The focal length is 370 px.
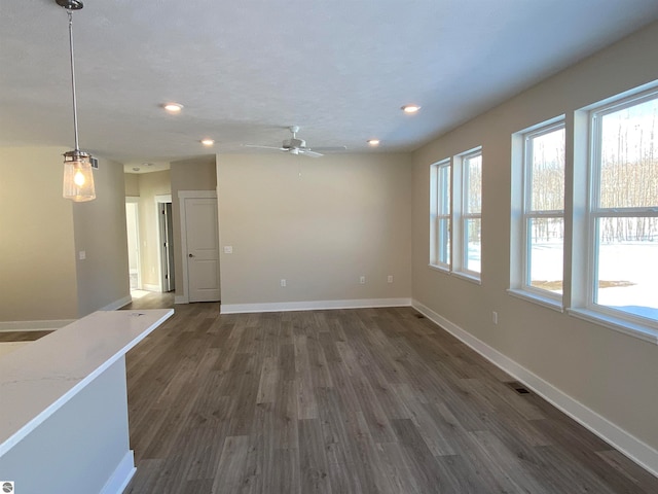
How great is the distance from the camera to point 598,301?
270cm

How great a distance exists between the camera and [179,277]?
716 cm

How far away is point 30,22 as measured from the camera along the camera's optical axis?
78.0 inches

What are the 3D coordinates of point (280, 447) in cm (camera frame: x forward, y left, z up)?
(245, 33, -134)

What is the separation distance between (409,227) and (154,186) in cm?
581

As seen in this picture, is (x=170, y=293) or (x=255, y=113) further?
(x=170, y=293)

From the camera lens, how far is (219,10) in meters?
1.92

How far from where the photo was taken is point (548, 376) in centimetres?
303

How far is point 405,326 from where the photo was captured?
521 centimetres

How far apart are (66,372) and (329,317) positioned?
458 centimetres

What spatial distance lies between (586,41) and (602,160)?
0.82m

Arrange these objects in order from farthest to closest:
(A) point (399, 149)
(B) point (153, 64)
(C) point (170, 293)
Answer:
1. (C) point (170, 293)
2. (A) point (399, 149)
3. (B) point (153, 64)

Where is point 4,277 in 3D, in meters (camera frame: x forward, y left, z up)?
(5.29, 4.69, -0.44)

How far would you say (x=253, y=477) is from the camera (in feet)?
7.11

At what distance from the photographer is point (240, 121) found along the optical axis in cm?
403

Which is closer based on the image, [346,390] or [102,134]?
[346,390]

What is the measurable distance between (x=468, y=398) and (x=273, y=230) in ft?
13.4

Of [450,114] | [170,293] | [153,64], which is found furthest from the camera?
[170,293]

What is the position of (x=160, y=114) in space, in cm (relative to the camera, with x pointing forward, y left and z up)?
(371, 170, 134)

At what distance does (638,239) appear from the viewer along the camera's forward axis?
2.40 m

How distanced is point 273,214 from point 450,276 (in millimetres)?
3012

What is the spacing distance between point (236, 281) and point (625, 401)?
5.18 m
